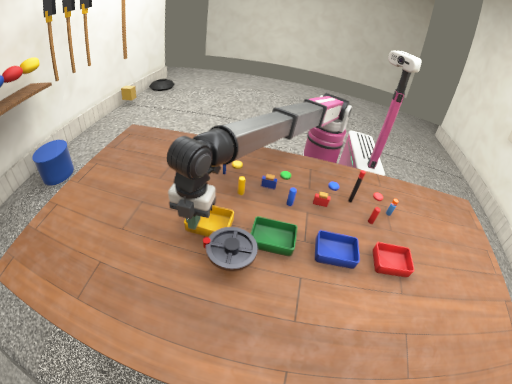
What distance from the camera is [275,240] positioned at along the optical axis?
0.687 metres

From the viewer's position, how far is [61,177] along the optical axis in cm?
190.1

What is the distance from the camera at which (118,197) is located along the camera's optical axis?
74.1cm

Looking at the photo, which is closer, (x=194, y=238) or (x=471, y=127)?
(x=194, y=238)

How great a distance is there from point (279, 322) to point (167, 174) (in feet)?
1.984

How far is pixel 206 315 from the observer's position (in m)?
0.509

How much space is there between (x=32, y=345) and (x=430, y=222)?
2.123 m

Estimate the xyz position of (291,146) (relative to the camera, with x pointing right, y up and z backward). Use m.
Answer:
(0.390, 0.500, -2.764)

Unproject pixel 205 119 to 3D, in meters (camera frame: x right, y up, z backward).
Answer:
(-0.627, 0.900, -3.049)

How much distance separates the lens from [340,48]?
206.51 inches

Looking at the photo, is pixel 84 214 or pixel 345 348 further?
pixel 84 214

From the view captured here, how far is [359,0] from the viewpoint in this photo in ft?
14.325

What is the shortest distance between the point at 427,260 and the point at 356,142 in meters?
1.016

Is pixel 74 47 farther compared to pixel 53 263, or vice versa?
pixel 74 47

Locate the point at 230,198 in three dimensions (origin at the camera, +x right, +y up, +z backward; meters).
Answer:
(-0.080, -0.020, -0.798)

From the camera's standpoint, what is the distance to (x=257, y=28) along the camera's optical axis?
17.542 feet

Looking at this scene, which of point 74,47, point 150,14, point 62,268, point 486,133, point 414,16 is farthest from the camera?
point 414,16

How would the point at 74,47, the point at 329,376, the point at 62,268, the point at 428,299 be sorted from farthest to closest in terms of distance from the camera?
the point at 74,47, the point at 428,299, the point at 62,268, the point at 329,376

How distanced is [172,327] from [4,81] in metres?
2.250

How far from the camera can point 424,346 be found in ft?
1.519

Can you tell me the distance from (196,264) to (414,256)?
655 mm

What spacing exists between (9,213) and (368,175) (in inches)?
108.49

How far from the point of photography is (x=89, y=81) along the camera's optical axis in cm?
249.9
